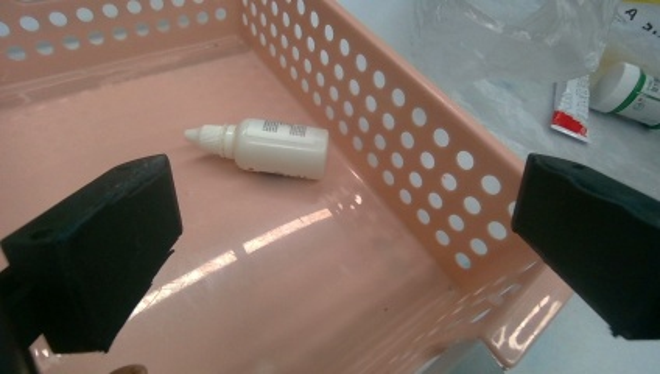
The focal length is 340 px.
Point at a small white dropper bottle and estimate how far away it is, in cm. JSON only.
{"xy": [273, 147], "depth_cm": 18.9}
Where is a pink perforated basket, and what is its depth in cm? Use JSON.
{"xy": [405, 117], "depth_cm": 16.6}
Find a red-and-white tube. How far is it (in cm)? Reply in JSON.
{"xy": [570, 109], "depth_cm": 27.8}
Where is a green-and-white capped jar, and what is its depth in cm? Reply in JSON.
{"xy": [631, 94], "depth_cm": 27.1}
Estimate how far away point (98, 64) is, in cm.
23.7
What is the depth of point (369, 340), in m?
0.16
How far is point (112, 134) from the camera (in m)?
0.21
